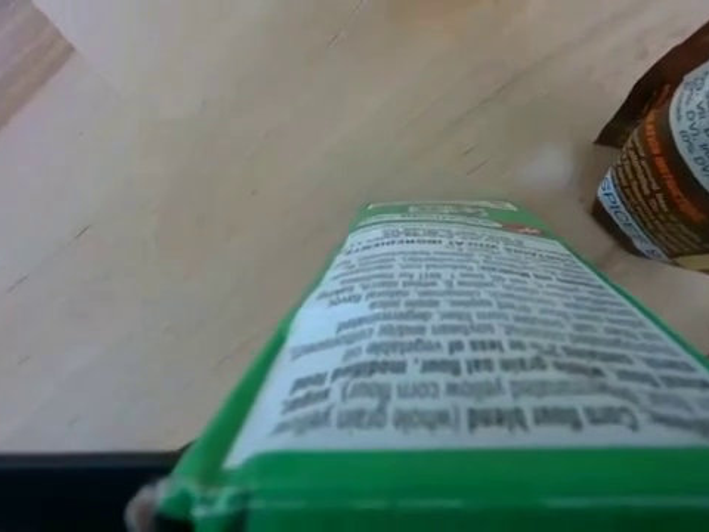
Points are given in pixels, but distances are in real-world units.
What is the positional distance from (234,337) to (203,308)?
13 millimetres

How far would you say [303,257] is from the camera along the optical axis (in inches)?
5.66

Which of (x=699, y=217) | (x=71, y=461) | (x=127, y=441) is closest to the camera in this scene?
(x=71, y=461)

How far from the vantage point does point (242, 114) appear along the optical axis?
134 mm

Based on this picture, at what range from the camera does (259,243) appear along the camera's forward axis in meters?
0.144

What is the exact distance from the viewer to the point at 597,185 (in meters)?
0.127

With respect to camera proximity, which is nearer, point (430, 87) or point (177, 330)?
point (430, 87)

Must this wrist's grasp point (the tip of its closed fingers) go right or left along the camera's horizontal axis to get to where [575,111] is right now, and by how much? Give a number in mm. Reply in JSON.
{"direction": "right", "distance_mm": 38}

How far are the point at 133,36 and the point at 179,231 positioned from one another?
53 millimetres

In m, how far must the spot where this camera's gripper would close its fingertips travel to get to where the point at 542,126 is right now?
0.067

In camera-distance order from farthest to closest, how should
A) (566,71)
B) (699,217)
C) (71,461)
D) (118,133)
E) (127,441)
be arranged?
1. (127,441)
2. (118,133)
3. (566,71)
4. (699,217)
5. (71,461)

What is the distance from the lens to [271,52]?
129 mm

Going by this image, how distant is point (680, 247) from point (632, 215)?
13 millimetres

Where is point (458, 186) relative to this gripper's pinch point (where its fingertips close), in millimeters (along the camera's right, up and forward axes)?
(9, 42, 24)

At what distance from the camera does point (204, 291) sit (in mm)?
151

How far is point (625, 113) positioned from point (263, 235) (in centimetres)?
10.1

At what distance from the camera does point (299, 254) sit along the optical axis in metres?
0.144

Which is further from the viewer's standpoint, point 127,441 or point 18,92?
point 127,441

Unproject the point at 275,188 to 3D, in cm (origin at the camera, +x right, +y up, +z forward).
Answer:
(-2.2, 2.2, 13.9)

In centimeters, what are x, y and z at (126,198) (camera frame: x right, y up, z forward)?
(-6.6, 2.0, 14.6)

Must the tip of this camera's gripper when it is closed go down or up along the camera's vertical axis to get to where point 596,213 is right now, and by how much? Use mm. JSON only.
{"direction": "up", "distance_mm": 35}

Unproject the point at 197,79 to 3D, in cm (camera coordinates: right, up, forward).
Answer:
(-4.2, 5.0, 13.3)

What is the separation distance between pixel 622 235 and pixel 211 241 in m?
0.118

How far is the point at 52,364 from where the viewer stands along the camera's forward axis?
0.165 m

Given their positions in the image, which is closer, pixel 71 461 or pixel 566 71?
pixel 71 461

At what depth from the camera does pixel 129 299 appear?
155mm

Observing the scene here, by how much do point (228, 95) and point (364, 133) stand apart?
3.8 centimetres
